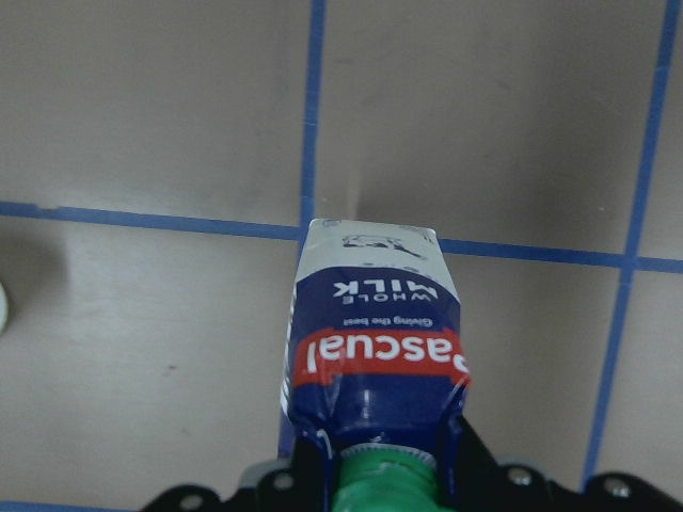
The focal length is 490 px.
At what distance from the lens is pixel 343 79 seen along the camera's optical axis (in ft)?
1.108

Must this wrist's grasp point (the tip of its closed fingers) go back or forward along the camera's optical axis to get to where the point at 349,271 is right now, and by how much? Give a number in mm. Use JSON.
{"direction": "forward", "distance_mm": 33}

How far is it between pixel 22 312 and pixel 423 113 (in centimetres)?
32.6

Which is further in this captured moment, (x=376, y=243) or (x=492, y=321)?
(x=492, y=321)

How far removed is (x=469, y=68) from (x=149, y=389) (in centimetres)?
33.2

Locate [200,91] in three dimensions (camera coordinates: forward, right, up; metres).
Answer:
(0.338, -0.101, 0.111)

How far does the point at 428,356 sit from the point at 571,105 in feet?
0.873

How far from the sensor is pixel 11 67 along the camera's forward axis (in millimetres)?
332

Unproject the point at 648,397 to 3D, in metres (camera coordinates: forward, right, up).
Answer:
(0.384, 0.235, -0.113)

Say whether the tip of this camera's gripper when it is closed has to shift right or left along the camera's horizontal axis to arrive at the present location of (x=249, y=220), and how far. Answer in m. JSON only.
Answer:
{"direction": "left", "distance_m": 0.082}

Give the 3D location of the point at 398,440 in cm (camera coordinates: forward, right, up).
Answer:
(14.2, 1.5, -5.4)

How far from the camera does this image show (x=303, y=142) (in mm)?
345

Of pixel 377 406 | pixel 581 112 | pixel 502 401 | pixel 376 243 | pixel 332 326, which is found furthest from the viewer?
pixel 502 401

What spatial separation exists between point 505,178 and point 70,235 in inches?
12.37

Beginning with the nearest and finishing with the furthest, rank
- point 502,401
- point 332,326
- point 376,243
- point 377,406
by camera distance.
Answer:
point 377,406
point 332,326
point 376,243
point 502,401

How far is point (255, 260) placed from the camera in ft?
1.182

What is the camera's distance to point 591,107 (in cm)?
34.4

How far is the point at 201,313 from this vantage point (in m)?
0.367

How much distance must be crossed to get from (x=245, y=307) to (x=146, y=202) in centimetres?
10.4

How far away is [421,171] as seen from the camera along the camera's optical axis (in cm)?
35.0

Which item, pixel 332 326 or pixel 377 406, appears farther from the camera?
pixel 332 326

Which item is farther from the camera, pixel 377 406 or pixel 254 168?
pixel 254 168

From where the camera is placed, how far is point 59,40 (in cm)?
33.0

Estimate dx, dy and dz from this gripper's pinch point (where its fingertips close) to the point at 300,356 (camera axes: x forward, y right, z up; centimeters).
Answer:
(0.0, -2.6, 2.6)

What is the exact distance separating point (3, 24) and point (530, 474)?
1.320 feet

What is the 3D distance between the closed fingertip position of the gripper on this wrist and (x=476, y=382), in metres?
0.239

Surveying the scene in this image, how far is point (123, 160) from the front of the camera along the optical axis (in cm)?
34.5
